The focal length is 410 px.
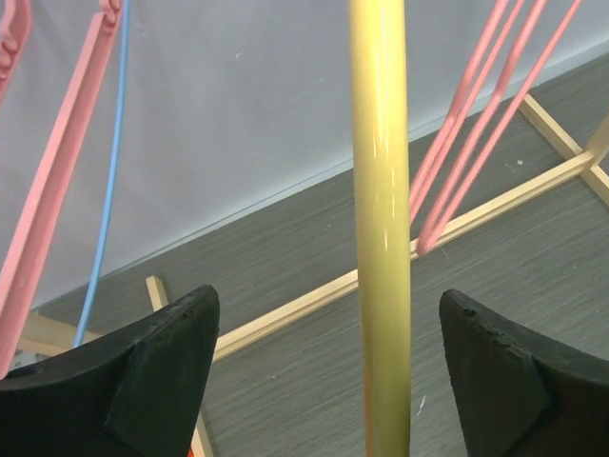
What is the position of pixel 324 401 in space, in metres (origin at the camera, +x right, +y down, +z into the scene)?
(0.023, 0.202, 0.478)

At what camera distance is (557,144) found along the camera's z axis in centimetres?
55.5

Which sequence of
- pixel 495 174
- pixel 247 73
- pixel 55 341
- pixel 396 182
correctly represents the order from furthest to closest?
1. pixel 495 174
2. pixel 247 73
3. pixel 55 341
4. pixel 396 182

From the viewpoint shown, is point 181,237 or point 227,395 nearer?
point 227,395

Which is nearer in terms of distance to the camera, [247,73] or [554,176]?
[247,73]

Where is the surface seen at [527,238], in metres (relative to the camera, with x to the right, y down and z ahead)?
(0.290, 0.013, 0.513)

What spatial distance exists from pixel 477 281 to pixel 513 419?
1.480 ft

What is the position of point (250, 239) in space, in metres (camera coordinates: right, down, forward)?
(-0.075, 0.016, 0.591)

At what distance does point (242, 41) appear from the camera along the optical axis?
16.08 inches

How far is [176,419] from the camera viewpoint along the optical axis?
10.9cm

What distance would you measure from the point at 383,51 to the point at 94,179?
18.44 inches

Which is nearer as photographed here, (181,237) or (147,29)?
(147,29)

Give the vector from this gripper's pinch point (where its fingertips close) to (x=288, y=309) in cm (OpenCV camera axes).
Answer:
(-2.6, 7.8, 34.2)

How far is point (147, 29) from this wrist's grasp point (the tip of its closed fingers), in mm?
325

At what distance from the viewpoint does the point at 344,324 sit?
512 mm

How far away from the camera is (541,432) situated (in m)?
0.074

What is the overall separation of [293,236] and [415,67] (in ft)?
0.911

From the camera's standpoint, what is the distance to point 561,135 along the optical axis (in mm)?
544

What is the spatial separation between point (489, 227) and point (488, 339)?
1.563ft

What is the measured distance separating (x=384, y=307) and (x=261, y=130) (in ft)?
1.463

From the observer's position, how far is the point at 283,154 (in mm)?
562

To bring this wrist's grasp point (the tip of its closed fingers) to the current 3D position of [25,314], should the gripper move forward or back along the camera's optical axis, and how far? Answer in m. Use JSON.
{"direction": "forward", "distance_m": 0.041}

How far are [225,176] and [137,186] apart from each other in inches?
4.27

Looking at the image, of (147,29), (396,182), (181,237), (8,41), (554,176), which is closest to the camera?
(396,182)

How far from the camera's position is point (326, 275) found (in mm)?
545

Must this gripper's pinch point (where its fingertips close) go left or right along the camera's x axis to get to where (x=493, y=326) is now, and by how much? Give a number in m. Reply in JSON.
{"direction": "right", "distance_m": 0.039}

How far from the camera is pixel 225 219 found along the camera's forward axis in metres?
0.611
